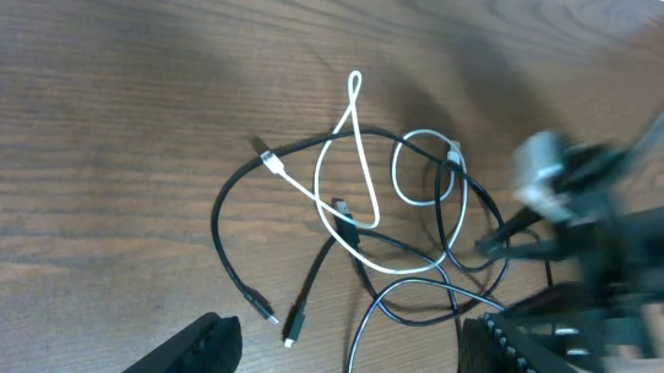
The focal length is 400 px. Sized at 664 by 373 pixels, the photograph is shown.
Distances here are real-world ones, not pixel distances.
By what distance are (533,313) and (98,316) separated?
27.4cm

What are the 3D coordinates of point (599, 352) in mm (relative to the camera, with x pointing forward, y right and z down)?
(210, 149, 93)

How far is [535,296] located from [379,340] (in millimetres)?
151

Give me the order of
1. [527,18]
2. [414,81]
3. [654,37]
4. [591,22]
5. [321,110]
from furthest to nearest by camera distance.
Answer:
[654,37] → [591,22] → [527,18] → [414,81] → [321,110]

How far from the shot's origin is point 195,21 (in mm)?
338

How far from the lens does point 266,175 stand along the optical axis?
1.092ft

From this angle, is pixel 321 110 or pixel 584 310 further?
pixel 321 110

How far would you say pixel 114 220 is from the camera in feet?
0.921

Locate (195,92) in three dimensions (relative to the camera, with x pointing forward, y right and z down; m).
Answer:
(0.324, -0.108, -0.075)

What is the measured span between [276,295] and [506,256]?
0.189 meters

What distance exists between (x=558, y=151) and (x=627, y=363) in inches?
17.02

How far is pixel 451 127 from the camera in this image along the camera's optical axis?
0.431 metres

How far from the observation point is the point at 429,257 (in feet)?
1.240

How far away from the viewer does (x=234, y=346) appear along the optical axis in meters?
0.102

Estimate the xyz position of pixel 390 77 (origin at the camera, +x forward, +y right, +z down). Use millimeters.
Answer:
(411, 60, -112)

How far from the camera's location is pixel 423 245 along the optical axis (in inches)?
15.02

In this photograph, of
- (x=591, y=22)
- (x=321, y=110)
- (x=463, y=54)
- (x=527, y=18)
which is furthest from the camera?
(x=591, y=22)

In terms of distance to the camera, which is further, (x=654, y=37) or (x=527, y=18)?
(x=654, y=37)

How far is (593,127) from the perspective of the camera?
54.6 centimetres

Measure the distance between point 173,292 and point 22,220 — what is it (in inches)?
4.05

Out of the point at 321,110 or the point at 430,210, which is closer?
the point at 321,110

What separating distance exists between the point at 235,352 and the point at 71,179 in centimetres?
23.5

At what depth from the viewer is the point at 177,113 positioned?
31.5 cm
